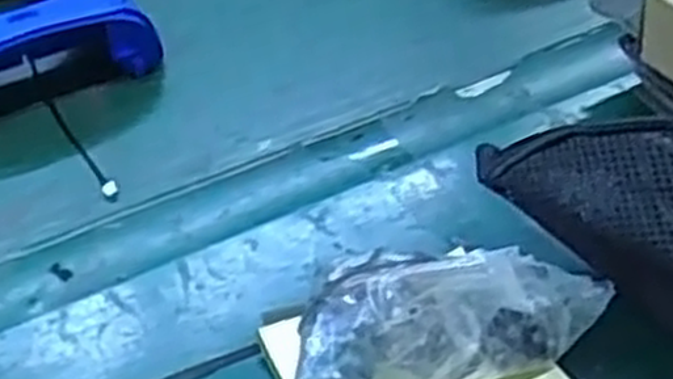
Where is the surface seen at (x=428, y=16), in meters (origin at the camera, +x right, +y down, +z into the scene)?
(0.068, -0.129, 0.748)

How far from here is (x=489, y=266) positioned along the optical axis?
43.6 cm

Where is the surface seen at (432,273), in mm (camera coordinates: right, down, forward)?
(42, 36, 449)

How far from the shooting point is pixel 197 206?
594 mm

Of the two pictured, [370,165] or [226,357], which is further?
[370,165]

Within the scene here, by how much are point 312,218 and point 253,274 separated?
2.09 inches

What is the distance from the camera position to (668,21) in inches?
22.24

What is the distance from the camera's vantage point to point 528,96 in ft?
2.131

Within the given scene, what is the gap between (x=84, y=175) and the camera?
61.8cm

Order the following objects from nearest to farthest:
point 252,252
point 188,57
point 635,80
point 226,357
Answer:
1. point 226,357
2. point 252,252
3. point 635,80
4. point 188,57

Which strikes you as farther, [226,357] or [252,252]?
[252,252]

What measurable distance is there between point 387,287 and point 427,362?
0.131 ft

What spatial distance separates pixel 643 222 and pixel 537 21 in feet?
0.856

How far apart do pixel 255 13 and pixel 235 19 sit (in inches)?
0.66

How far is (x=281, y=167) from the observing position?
2.017ft

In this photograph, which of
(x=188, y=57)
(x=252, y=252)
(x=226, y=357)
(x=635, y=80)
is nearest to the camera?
(x=226, y=357)

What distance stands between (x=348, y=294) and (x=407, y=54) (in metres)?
0.277

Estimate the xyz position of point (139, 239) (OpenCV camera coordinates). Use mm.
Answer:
(-110, 28, 572)

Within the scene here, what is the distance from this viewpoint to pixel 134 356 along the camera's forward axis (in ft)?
1.668

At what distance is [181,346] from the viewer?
0.512m

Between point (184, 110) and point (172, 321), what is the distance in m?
0.193

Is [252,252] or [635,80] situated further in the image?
[635,80]

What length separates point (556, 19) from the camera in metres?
0.709
